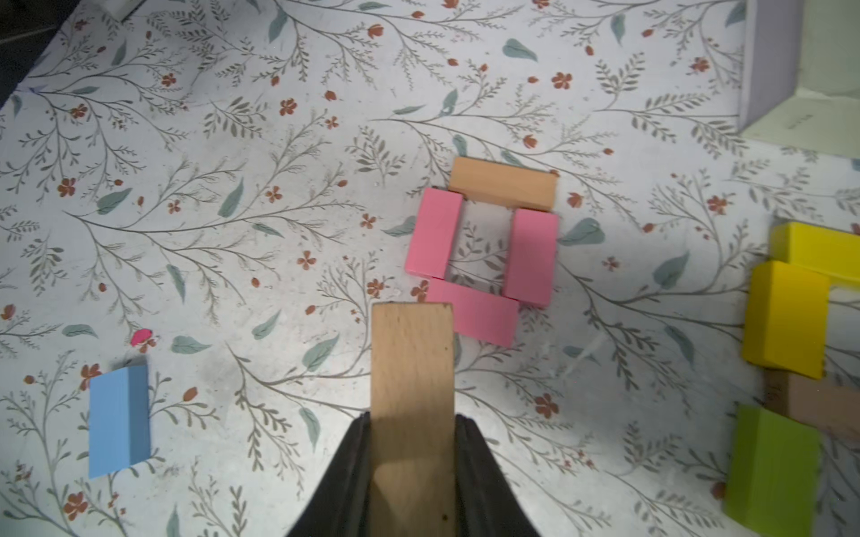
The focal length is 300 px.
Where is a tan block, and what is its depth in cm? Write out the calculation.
Location: (494, 183)
Endpoints: (451, 176), (555, 194)
Apparent span = √((555 − 451)² + (194 − 176)²) = 106 px
Actual span ≈ 7.5 cm
Distance from the camera = focal length × actual span / apparent span = 300 × 7.5 / 106 = 21.2 cm
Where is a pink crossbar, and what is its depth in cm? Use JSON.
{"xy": [485, 314], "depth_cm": 19.7}
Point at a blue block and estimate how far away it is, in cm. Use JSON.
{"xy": [118, 388], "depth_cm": 20.6}
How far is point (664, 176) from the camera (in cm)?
22.3
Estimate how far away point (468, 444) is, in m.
0.08
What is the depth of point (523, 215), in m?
0.21
